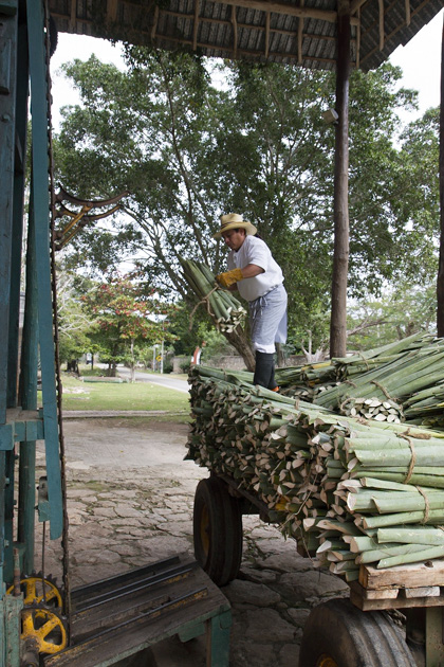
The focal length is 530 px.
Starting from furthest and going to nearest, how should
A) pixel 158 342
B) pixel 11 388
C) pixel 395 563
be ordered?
pixel 158 342, pixel 11 388, pixel 395 563

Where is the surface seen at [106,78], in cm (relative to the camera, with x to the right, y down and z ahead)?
(-246, -540, 1116)

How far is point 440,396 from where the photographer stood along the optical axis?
286 centimetres

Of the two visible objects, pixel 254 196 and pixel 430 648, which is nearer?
pixel 430 648

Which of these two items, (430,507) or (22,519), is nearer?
(430,507)

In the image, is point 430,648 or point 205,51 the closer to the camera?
point 430,648

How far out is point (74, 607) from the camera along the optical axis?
277cm

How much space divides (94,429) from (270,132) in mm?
7077

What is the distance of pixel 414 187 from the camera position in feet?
35.8

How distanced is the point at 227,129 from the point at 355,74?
2701mm

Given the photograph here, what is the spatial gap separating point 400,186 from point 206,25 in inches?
217

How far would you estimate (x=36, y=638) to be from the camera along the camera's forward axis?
7.49 ft

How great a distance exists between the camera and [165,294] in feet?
39.9

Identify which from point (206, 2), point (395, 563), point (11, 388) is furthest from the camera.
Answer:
point (206, 2)

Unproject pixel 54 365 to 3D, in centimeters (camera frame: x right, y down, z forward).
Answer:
(-71, 14, 223)

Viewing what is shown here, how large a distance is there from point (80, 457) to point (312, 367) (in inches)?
204

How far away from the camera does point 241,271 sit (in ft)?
13.6

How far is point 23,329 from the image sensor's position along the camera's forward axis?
9.41ft

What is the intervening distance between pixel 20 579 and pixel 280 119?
10285 millimetres

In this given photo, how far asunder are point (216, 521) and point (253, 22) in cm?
674

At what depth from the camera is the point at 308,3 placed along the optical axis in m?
7.12

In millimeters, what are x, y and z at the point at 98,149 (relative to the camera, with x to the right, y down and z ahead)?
(-2627, -3912, 11211)

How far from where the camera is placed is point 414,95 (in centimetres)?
1149
